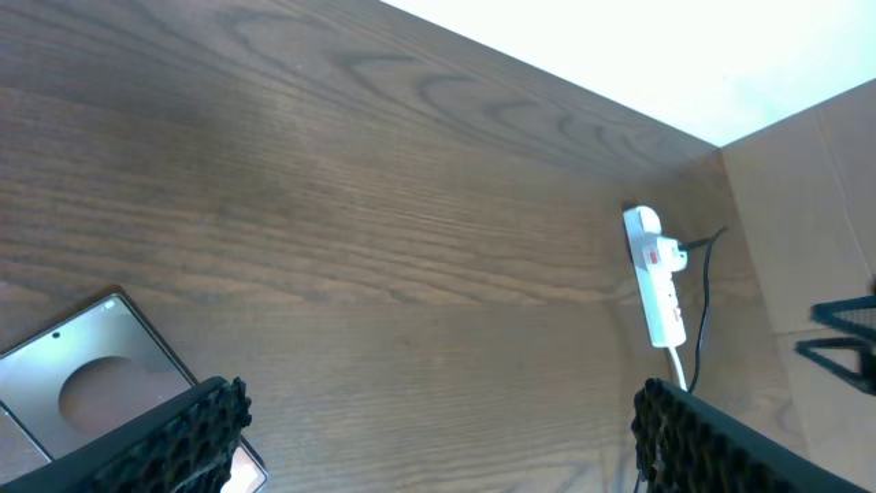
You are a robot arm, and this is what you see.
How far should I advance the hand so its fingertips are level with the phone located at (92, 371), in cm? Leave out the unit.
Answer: 13.7
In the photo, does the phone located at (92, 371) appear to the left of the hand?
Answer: Yes
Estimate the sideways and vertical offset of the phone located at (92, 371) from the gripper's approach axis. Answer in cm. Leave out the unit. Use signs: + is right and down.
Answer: [-21.4, 11.6]
